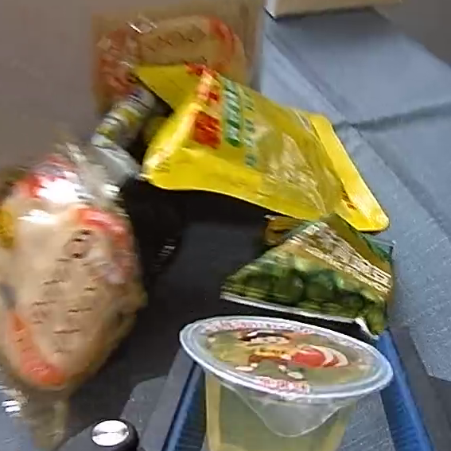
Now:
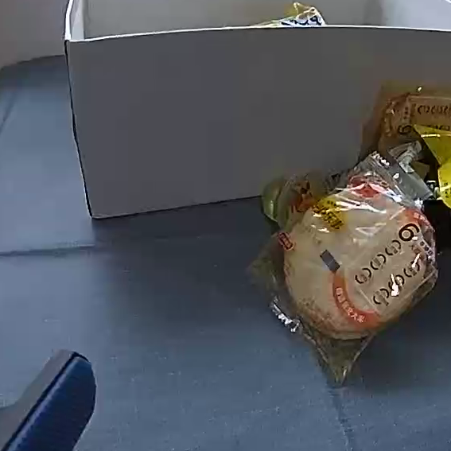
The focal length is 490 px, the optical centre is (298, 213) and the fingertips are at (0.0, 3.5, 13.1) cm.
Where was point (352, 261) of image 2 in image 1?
[27, 293]
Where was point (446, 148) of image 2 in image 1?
[184, 92]
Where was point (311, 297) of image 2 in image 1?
[0, 343]
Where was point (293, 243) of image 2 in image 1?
out of view
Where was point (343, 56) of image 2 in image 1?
out of view
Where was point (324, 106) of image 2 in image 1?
[28, 70]
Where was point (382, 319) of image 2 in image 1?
[69, 371]
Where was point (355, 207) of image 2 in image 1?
[25, 215]
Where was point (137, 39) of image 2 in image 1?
out of view
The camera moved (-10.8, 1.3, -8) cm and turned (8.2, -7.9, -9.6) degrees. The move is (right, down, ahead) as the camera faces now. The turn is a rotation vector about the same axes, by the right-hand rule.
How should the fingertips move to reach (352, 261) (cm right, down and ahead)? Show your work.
In image 1: (27, 293)
Lens distortion: too large to triangulate
Estimated depth: about 24.2 cm
Right of the camera = (x - centre x) * depth / focal length = (352 - 298) * 24.2 / 490 = 2.7 cm
Down from the camera = (y - centre y) * depth / focal length = (261 - 213) * 24.2 / 490 = 2.4 cm
Offset = (right, down, depth) - fingertips = (2.7, 2.4, 24.2) - (0.0, 3.5, 13.1) = (2.7, -1.1, 11.1) cm
If I closed now, would that point be between the fingertips? no
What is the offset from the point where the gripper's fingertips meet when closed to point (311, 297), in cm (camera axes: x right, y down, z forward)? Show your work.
In image 1: (0, 343)
Lens distortion: too large to triangulate
Estimated depth: about 24.8 cm
Right of the camera = (x - centre x) * depth / focal length = (311 - 298) * 24.8 / 490 = 0.7 cm
Down from the camera = (y - centre y) * depth / focal length = (297 - 213) * 24.8 / 490 = 4.3 cm
Offset = (right, down, depth) - fingertips = (0.7, 4.3, 24.8) - (0.0, 3.5, 13.1) = (0.7, 0.8, 11.7) cm
If I closed now, would that point be between the fingertips? no
